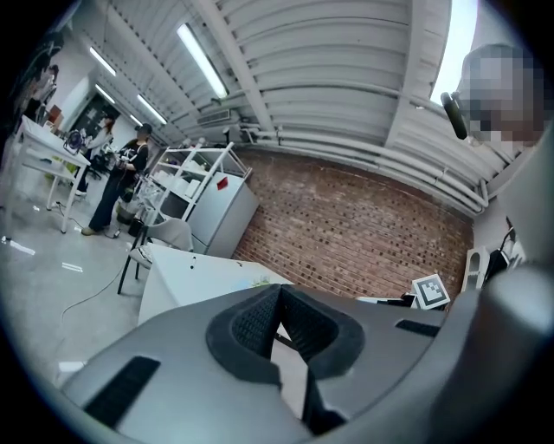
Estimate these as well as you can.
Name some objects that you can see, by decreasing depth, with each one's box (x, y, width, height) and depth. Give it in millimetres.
- gray chair: [118, 219, 75, 75]; 1177 mm
- white side table: [138, 244, 154, 80]; 411 mm

